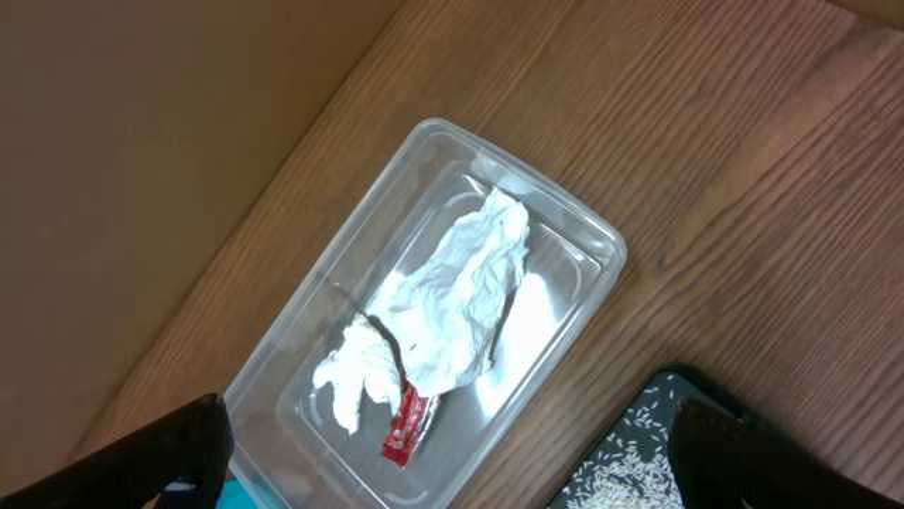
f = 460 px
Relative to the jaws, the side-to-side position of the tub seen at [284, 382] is sixteen centimetres to the left.
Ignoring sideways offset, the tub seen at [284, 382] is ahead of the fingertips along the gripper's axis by twenty-eight centimetres.
